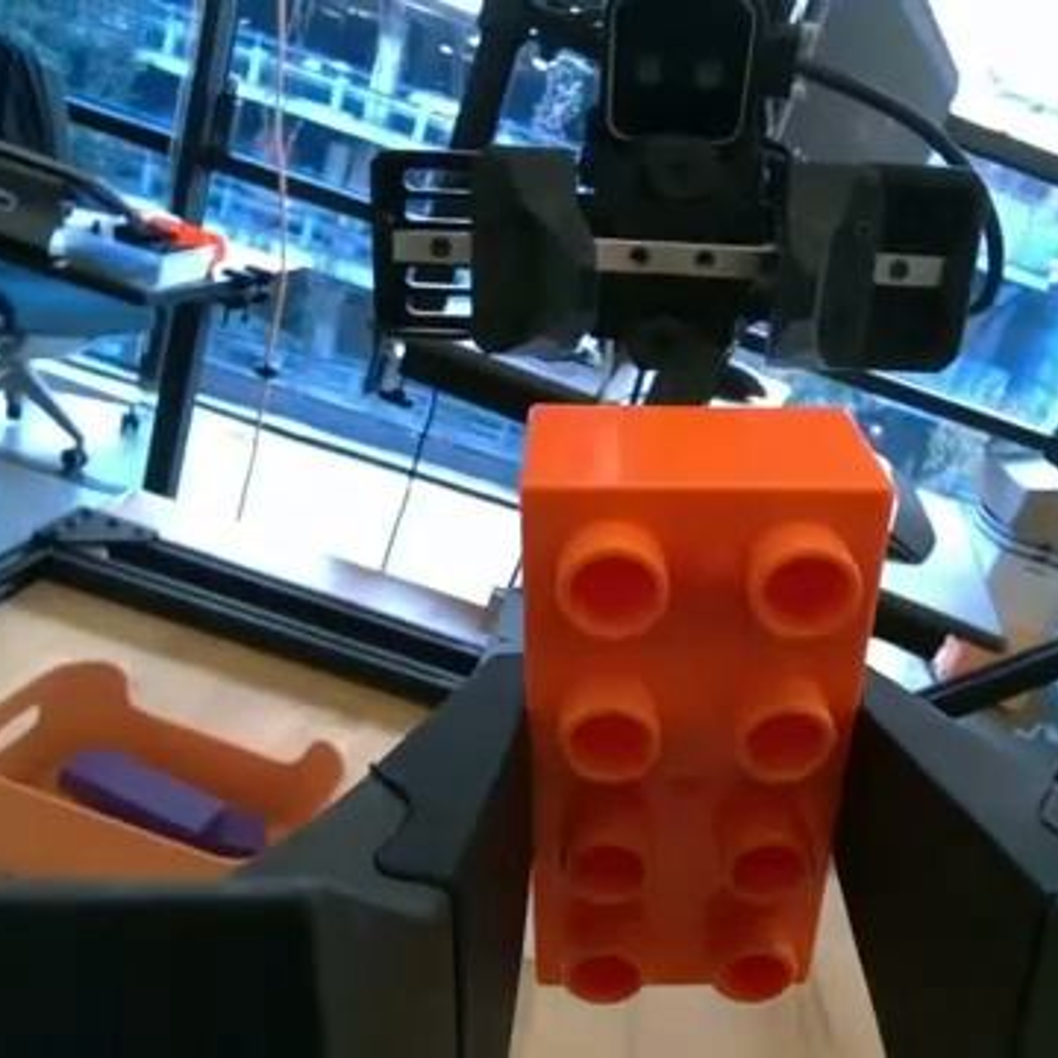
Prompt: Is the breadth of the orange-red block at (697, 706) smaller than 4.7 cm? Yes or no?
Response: yes

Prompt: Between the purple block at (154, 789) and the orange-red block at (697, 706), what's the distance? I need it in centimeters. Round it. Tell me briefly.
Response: The distance is about 45 cm.

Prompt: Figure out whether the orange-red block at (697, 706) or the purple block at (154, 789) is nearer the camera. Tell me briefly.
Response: The orange-red block, I think.

